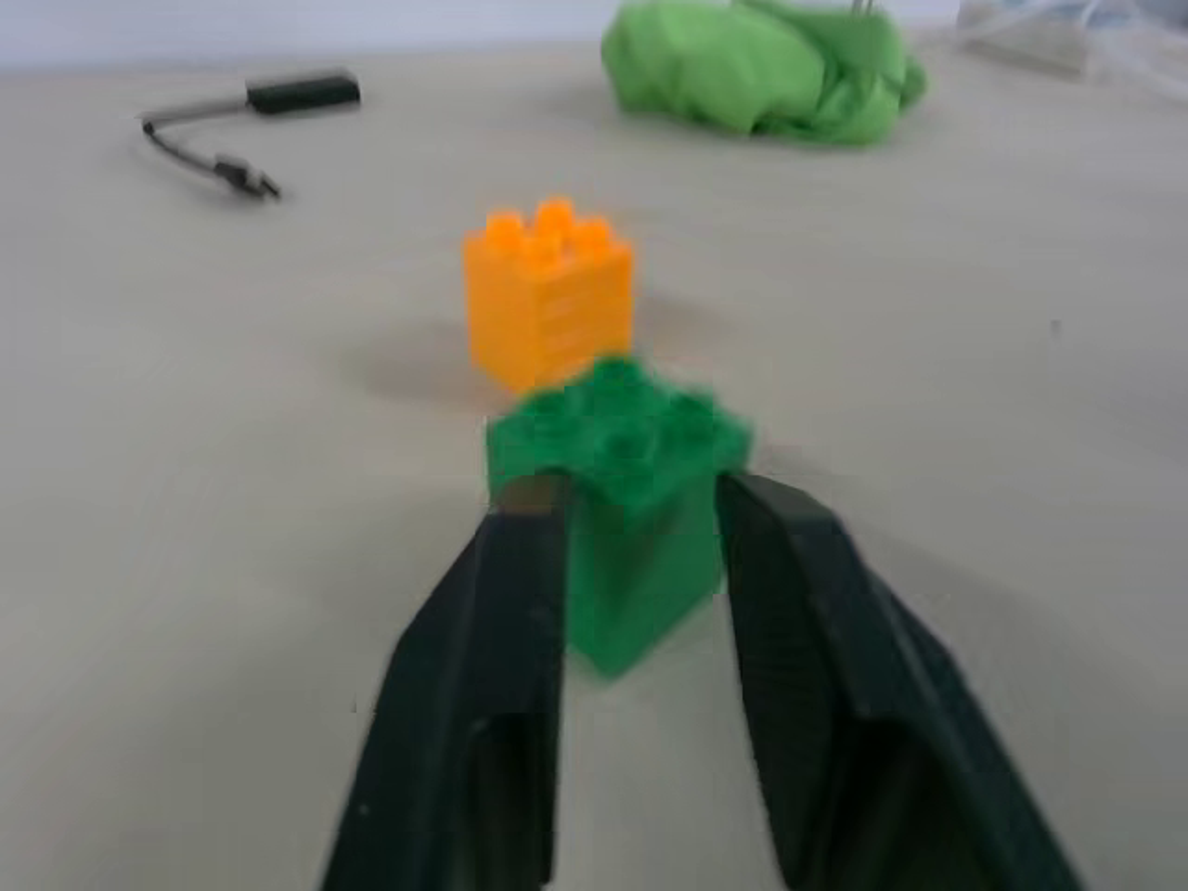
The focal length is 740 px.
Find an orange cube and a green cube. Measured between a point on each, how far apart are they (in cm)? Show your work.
Orange cube: at (548, 299), depth ≈ 17.4 cm
Green cube: at (622, 502), depth ≈ 10.5 cm
Offset across the image ≈ 4.6 cm
Depth offset = 17.4 - 10.5 = 6.9 cm
Distance = sqrt(offset across the image^2 + depth offset^2) = sqrt(4.6^2 + 6.9^2) = 8.3 cm
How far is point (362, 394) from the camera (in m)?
0.198
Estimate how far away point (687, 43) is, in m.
0.377
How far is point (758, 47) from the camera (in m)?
0.381
